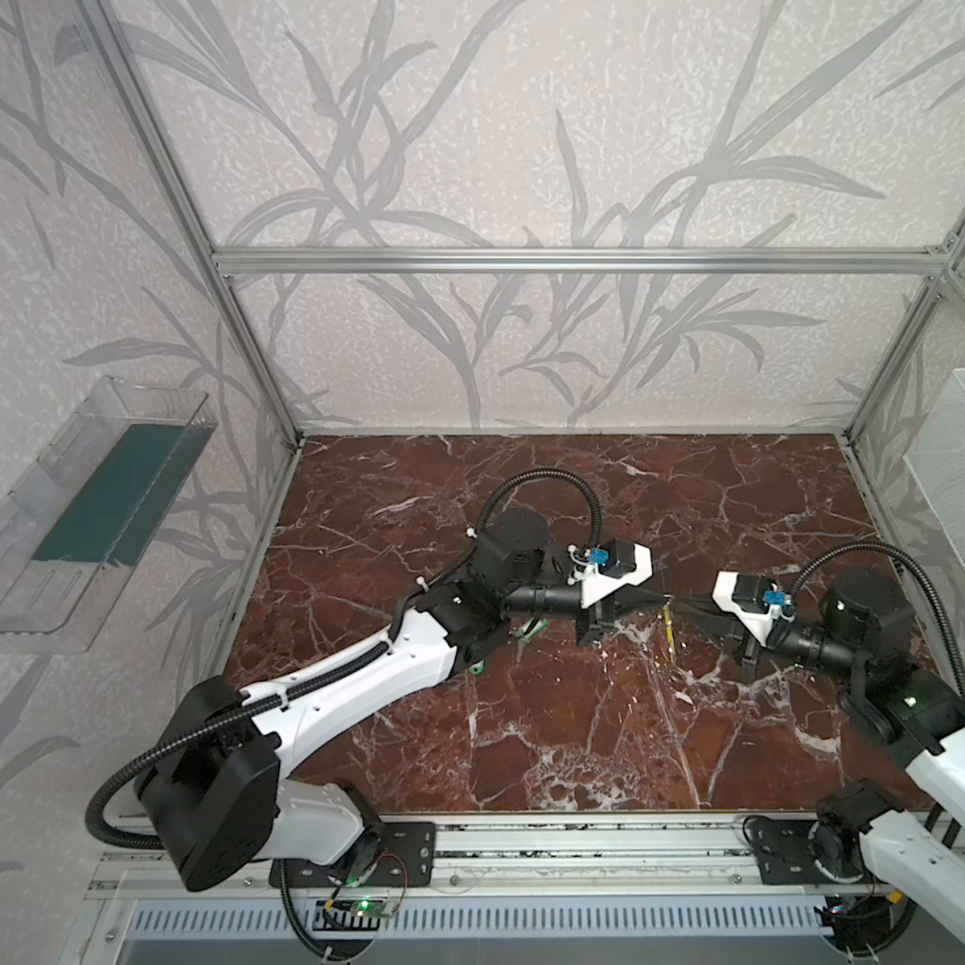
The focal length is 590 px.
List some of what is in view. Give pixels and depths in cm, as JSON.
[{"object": "slotted grey cable duct", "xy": [141, 922], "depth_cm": 71.2}, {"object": "aluminium base rail", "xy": [675, 855], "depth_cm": 76.9}, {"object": "green led circuit board", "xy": [364, 913], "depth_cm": 71.3}]
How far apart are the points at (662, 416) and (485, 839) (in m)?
0.844
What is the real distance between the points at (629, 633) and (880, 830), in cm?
41.3
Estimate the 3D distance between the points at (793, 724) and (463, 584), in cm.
56.2
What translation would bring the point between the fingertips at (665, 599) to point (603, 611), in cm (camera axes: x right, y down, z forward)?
-7.6, 0.2, -5.5
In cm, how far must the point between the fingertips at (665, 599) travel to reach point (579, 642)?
11.1
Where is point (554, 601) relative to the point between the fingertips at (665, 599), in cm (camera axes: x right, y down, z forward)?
-12.7, -0.6, -4.3
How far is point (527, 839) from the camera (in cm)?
77.5
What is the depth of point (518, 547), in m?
0.571
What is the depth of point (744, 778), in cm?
82.0
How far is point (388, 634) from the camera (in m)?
0.524
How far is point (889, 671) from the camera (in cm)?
57.4
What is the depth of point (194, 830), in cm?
42.1
